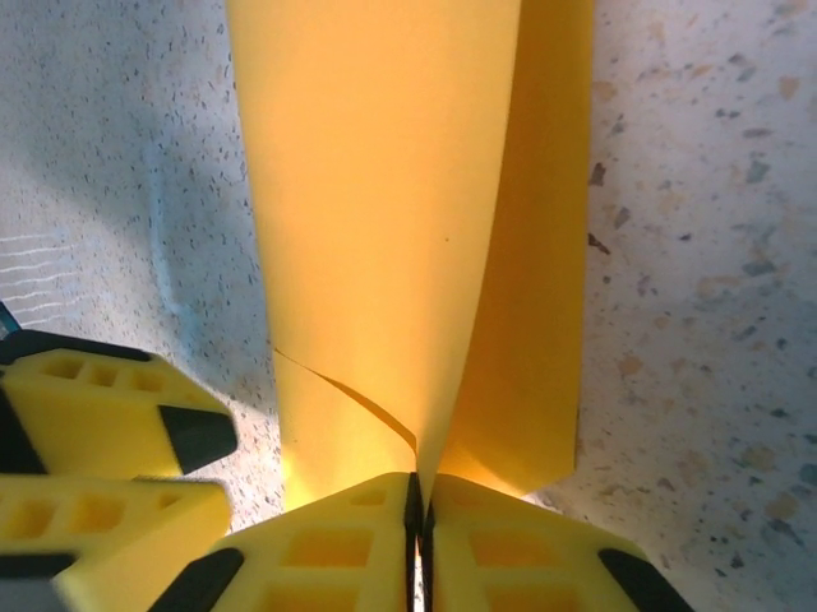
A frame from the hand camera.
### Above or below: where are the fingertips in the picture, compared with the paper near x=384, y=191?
below

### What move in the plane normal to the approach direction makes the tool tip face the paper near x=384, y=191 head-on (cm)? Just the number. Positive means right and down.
-0.7, -4.9

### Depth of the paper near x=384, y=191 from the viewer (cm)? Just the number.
10.0

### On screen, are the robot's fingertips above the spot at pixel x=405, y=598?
yes

